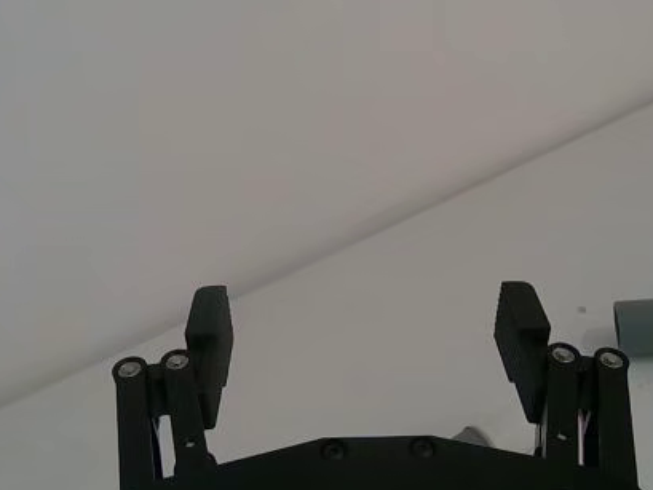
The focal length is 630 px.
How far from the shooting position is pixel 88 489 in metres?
0.318

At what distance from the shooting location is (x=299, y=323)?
15.80 inches

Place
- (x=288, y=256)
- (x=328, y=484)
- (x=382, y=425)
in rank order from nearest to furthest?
(x=328, y=484) → (x=382, y=425) → (x=288, y=256)

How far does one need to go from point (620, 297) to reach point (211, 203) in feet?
0.822

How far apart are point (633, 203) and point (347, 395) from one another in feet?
0.798

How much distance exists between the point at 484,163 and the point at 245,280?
0.214 m

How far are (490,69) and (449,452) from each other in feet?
1.320

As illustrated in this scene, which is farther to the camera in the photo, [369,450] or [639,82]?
[639,82]

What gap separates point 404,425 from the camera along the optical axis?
1.057 feet

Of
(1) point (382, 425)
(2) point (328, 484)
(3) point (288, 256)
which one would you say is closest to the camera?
(2) point (328, 484)

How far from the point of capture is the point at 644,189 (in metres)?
0.439

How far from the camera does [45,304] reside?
0.375 meters

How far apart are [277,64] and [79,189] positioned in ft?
0.448

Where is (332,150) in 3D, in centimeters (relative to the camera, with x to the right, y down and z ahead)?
(0.5, -6.4, 42.7)

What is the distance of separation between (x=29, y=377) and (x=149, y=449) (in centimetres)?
30.6

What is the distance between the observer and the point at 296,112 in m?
0.401

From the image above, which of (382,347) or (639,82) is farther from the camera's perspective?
(639,82)

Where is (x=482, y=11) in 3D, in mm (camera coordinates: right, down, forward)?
(111, -165, 437)

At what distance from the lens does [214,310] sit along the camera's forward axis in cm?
15.8

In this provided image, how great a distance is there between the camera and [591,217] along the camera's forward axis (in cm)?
42.1

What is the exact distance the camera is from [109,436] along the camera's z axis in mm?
349

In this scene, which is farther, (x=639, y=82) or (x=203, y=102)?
(x=639, y=82)

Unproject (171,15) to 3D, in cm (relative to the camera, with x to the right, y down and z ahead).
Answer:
(-8.4, -12.4, 33.9)
